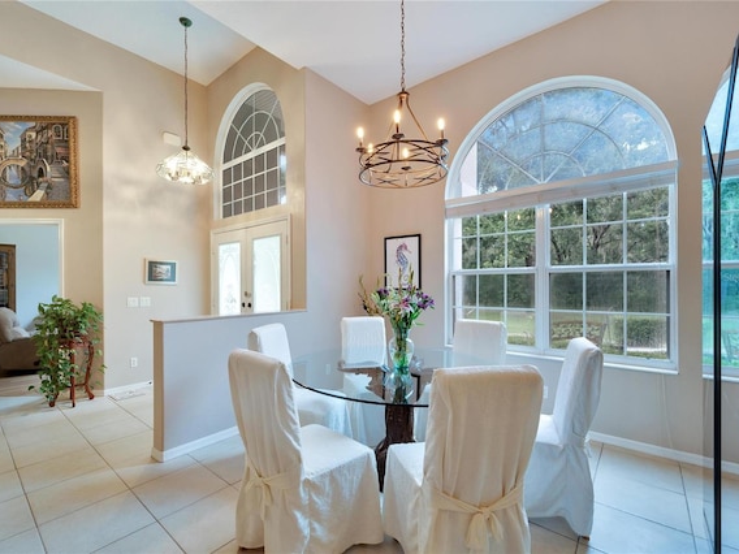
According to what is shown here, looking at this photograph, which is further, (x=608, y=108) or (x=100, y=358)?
(x=100, y=358)

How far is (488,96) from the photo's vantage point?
11.3ft

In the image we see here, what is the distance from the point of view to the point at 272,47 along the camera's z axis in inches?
130

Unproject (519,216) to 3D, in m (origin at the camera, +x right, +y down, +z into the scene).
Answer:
(1.43, -0.58, 3.34)

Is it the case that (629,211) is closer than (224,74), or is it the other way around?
(629,211)

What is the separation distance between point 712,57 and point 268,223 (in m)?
4.03

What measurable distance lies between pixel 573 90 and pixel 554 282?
5.65ft

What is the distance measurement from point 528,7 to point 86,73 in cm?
474

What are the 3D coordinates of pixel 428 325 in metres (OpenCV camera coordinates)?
(0.65, 0.55, 3.83)

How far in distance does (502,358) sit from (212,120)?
504 centimetres

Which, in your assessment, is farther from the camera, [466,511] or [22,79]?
[22,79]

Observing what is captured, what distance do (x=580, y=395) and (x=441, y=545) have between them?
0.97 meters

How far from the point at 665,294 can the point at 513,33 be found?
102 inches

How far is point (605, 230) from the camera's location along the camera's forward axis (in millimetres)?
2929

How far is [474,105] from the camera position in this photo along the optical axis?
11.6ft

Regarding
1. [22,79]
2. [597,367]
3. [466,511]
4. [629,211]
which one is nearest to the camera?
[466,511]

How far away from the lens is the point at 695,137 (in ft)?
8.24

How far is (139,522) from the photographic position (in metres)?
1.80

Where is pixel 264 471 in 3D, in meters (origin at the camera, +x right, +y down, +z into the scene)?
(-0.47, 0.87, 1.49)

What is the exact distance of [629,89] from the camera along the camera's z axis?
9.15 ft

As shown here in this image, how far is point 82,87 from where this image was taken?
12.6 feet

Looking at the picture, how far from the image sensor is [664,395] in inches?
102

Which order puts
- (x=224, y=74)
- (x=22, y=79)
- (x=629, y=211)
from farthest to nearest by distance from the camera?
(x=224, y=74) > (x=22, y=79) > (x=629, y=211)
